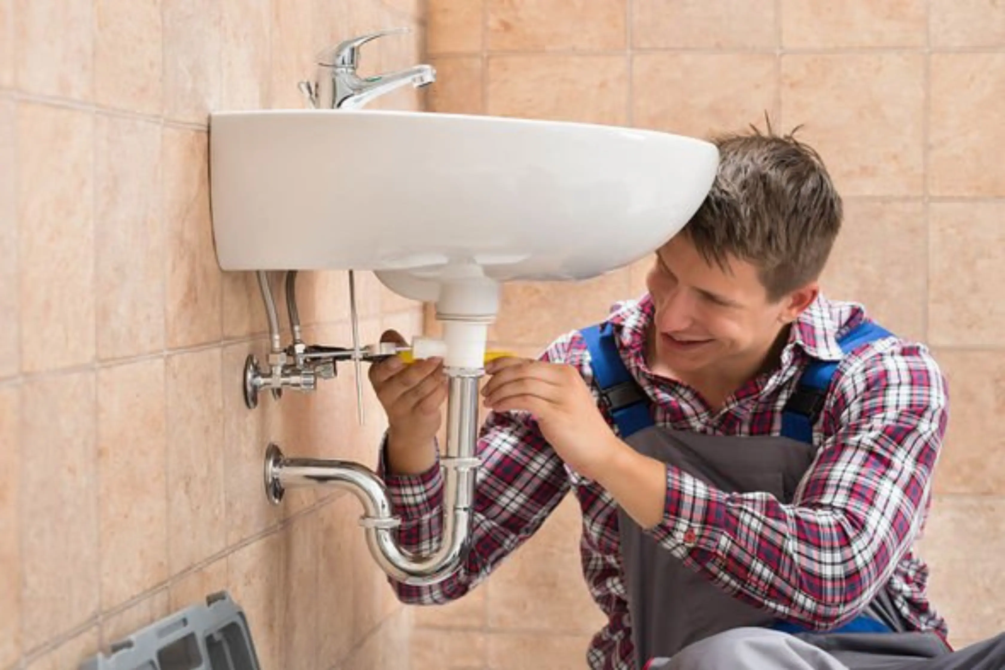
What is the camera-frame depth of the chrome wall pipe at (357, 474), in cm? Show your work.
Edges: (263, 464), (479, 464)
Actual span across the view ≈ 22.3 cm
Span in the image = 479 - 263 = 216 px
Focal length ≈ 2250 px
Depth = focal length * actual span / span in the image = 2250 * 22.3 / 216 = 232.3 cm
